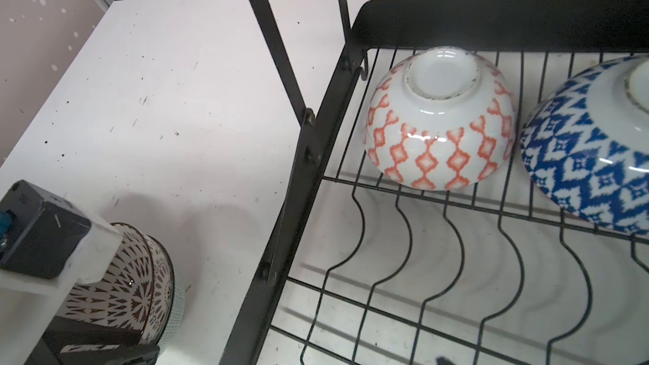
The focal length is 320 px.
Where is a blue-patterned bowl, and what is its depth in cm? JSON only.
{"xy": [631, 142], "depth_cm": 17.9}
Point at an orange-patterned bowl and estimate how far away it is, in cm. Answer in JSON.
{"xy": [438, 119], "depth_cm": 22.1}
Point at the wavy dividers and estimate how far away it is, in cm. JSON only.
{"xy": [483, 319], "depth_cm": 20.8}
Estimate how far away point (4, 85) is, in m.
0.555
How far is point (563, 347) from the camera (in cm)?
19.0
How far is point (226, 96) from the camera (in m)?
0.411
